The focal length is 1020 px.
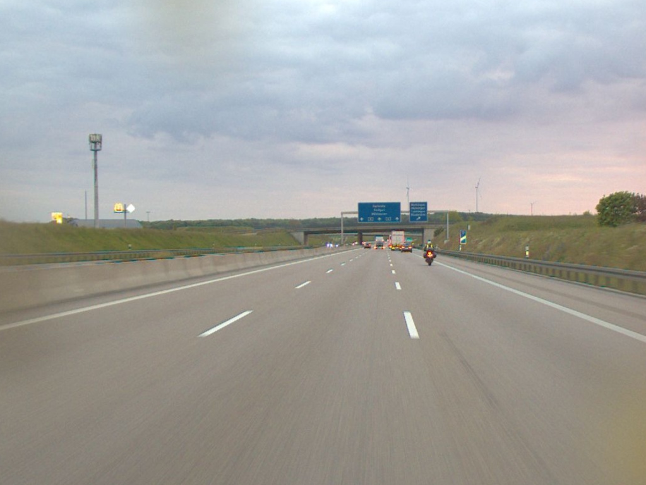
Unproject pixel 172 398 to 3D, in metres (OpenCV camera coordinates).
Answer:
(-1.47, 1.46, 10.22)

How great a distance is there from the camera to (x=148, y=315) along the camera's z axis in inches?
839

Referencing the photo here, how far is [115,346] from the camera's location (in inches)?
602

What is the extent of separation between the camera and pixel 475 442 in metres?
7.87

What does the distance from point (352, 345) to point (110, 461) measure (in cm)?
840

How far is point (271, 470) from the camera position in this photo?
700 cm

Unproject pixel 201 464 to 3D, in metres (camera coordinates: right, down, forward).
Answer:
(-0.84, 1.47, 7.22)

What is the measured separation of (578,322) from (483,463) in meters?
13.6

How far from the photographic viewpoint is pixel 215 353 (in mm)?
14335

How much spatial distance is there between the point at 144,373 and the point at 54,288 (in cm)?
1373

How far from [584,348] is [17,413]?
8.68 metres

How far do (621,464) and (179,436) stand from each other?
3.44 meters

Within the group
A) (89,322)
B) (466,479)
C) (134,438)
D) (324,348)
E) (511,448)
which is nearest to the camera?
(466,479)

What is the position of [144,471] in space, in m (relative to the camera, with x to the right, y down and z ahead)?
(-1.19, 1.46, 6.97)

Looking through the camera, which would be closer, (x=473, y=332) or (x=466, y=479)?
(x=466, y=479)

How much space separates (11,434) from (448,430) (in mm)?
3496

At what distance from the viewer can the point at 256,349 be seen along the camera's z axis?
1477 centimetres

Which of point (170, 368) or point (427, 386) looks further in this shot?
point (170, 368)

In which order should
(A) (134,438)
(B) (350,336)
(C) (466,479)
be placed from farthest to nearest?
(B) (350,336) → (A) (134,438) → (C) (466,479)

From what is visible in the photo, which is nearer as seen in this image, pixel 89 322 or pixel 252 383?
pixel 252 383

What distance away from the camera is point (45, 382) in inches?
449

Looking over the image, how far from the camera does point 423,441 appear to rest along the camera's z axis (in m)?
7.86

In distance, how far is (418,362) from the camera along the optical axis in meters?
13.2
